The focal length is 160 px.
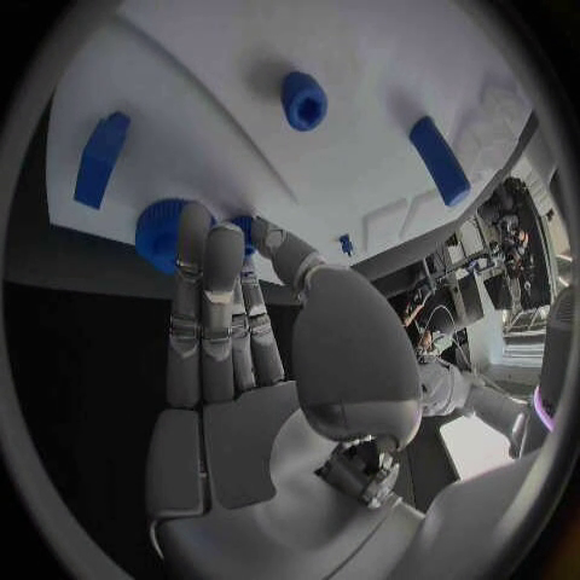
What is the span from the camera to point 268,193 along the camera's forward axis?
98mm

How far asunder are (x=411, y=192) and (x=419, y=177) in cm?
2.1

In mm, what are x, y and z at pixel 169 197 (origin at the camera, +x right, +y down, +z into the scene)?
(-68, -43, 75)

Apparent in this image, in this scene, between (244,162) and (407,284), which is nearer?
(244,162)

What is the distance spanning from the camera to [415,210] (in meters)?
0.145

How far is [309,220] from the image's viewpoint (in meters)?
0.138

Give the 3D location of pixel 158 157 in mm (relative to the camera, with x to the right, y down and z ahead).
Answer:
(-58, -49, 52)

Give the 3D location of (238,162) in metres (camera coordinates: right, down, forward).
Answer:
(-0.024, -0.052, 0.071)

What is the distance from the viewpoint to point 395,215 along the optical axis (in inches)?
5.75

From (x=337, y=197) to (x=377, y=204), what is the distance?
54mm

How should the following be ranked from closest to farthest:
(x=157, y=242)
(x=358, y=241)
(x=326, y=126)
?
1. (x=326, y=126)
2. (x=157, y=242)
3. (x=358, y=241)

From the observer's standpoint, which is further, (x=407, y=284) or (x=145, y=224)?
(x=407, y=284)

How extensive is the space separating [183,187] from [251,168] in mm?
40

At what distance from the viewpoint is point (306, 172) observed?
80 millimetres

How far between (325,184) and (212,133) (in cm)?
6.9

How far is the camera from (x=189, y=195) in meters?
0.080

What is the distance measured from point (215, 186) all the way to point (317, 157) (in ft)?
0.187

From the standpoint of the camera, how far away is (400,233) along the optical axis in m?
0.207

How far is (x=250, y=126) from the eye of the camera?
49 millimetres

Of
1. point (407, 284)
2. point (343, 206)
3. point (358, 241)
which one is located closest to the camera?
point (343, 206)

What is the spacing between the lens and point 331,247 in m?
0.205

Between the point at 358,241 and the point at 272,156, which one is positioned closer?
the point at 272,156

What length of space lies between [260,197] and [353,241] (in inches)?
5.89
